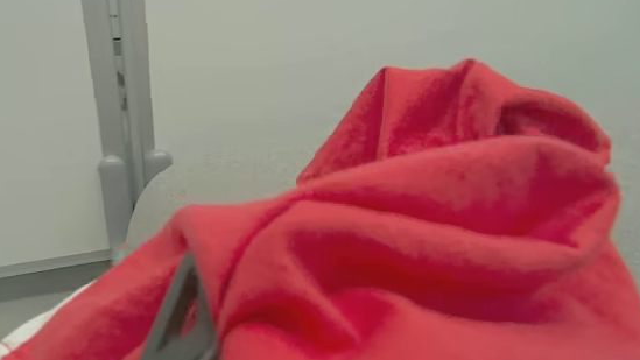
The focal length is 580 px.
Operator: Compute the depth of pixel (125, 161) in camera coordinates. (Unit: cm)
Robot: 80.5 cm
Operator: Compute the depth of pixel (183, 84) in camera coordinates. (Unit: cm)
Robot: 79.6 cm
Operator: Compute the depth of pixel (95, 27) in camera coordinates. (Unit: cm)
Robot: 71.8 cm
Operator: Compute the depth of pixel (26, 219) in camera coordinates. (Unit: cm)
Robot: 77.8 cm
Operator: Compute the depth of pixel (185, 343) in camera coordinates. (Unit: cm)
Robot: 8.4 cm
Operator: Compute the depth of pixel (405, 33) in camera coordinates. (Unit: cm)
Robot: 91.0 cm
